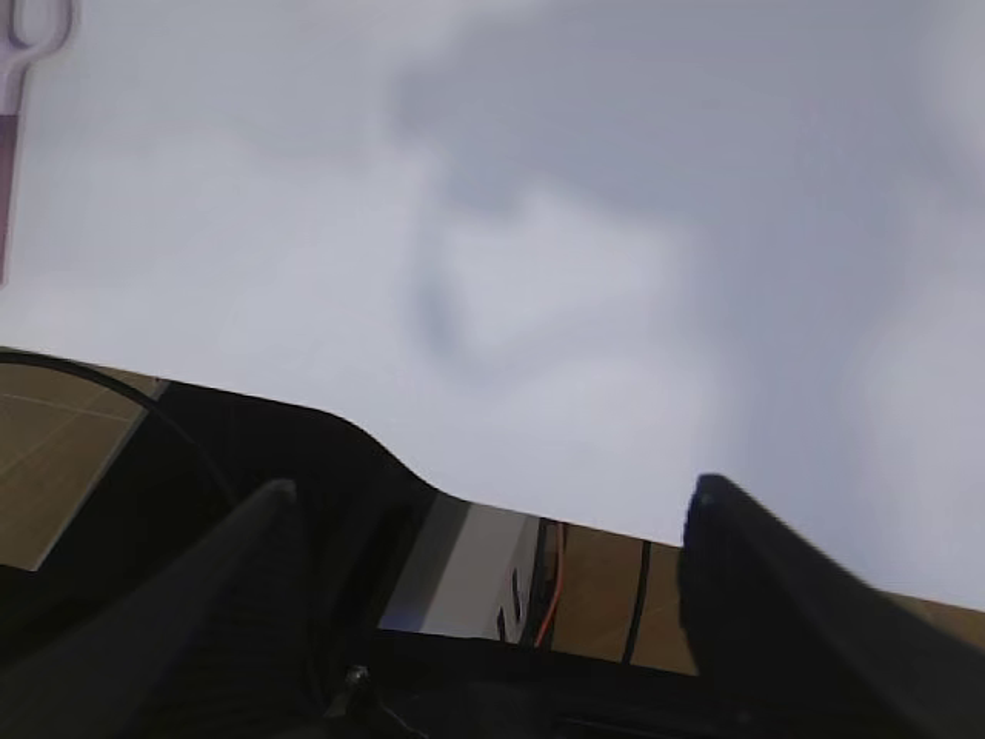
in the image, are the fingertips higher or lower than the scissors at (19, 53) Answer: Lower
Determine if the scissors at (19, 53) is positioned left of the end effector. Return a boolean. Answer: True
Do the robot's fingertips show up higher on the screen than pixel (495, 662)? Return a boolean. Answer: True
